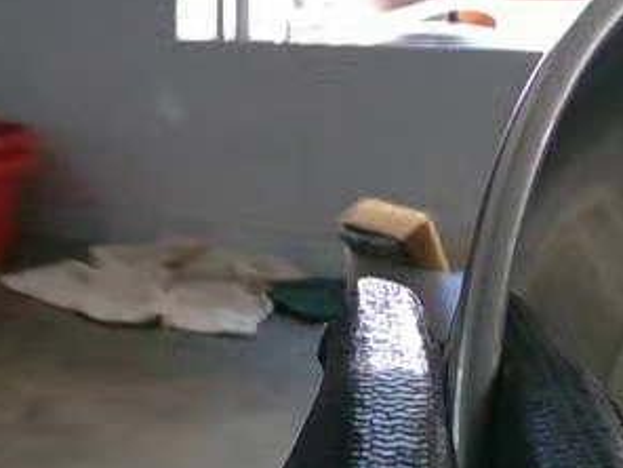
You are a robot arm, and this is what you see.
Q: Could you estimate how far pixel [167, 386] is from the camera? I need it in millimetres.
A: 477mm
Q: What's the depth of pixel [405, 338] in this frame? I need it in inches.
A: 3.1in
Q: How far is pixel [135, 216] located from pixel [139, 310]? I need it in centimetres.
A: 21.6cm
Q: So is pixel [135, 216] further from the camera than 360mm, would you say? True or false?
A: True
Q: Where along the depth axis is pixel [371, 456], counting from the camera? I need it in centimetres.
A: 6.4cm
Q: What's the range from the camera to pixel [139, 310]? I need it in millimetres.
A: 598mm
